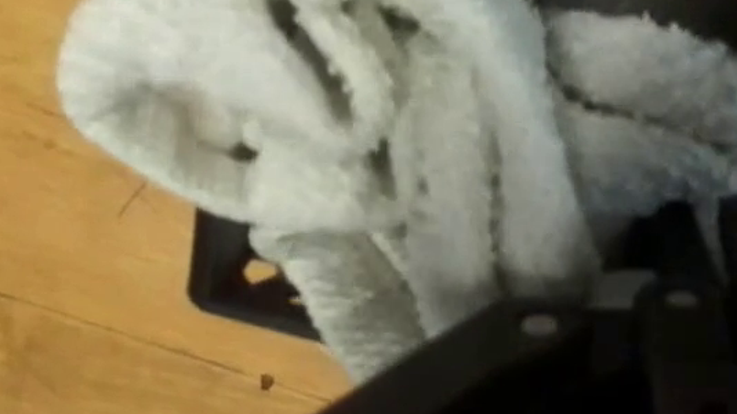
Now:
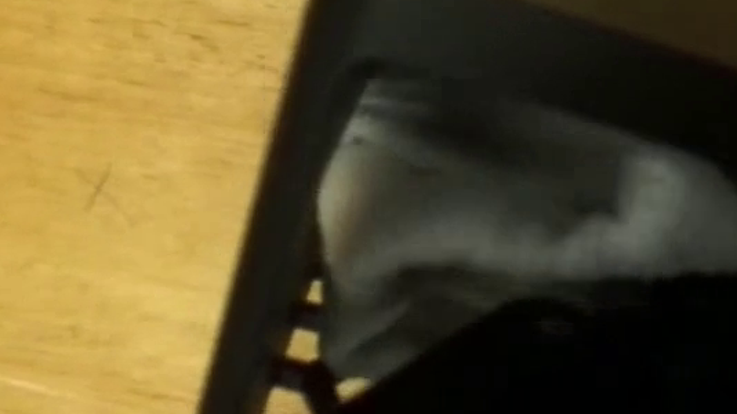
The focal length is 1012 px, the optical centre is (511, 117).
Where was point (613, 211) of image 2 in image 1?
moved
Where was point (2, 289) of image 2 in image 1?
out of view
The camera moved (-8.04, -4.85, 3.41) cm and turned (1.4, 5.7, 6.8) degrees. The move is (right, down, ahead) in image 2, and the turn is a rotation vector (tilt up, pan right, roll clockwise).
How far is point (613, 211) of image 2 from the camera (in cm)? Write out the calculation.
Match in image 1: it moved, so can't triangulate
Depth ≈ 16.6 cm
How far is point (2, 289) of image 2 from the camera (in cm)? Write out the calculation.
Match in image 1: out of view, so can't triangulate
Depth ≈ 26.0 cm
